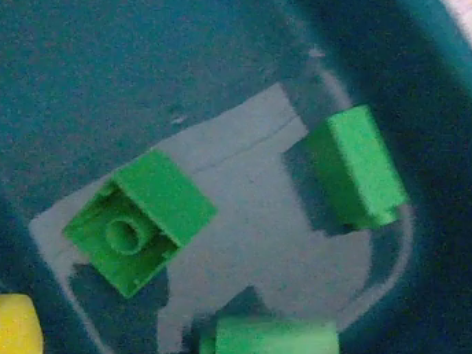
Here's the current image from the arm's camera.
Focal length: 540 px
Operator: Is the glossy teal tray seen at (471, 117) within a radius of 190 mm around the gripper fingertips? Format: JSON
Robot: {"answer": true}
